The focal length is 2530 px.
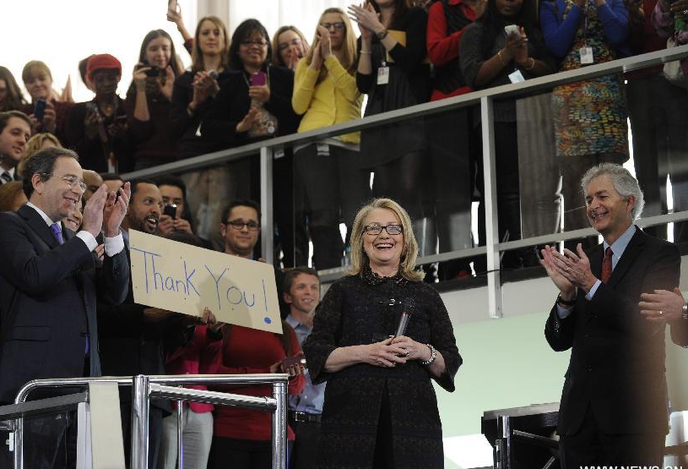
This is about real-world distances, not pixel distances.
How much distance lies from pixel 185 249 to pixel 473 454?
776cm

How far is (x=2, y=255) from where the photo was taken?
9384mm

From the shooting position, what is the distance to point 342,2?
2189cm

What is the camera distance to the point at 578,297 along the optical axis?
967 centimetres

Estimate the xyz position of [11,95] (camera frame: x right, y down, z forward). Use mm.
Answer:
(-2305, -965, 17549)

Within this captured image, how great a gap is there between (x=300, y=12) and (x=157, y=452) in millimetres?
12732

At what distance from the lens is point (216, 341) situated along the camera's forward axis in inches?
443

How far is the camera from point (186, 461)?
35.9ft

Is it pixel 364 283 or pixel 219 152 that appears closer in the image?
pixel 364 283

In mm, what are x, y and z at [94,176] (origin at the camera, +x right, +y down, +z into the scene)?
(-1164, -271, 11798)

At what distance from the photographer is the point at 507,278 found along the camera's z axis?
1378 centimetres

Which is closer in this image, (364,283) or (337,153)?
(364,283)

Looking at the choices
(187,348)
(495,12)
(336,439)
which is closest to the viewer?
(336,439)

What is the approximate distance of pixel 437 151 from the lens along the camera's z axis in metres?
14.1

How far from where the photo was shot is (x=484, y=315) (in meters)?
14.0

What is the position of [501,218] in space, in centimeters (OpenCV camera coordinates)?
(85, -9, 1372)

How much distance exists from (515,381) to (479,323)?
3370 mm

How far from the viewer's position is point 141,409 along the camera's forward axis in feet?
27.1

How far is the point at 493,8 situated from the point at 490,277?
4.77 feet

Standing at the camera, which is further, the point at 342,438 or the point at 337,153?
the point at 337,153

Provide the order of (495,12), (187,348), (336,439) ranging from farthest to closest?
(495,12) > (187,348) > (336,439)

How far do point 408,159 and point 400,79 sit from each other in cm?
59

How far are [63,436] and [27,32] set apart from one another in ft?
58.1
